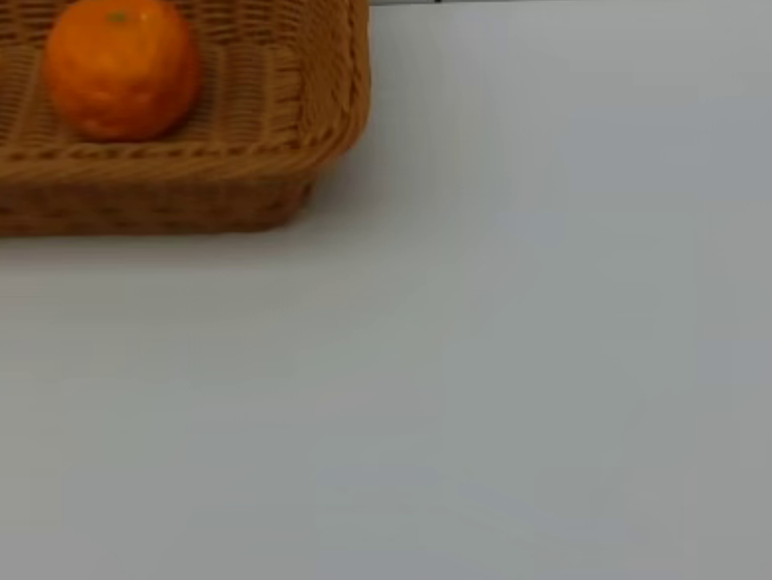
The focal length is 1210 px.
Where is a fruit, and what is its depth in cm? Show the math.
Location: (124, 60)
Opposite edges: (44, 65), (199, 65)
Apparent size = 199 - 44 = 155 px
Real size ≈ 7.1 cm
Distance = focal length × real size / apparent size = 1210 × 7.1 / 155 = 55.4 cm
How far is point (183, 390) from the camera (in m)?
0.489
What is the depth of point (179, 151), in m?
0.497
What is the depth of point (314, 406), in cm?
48.0
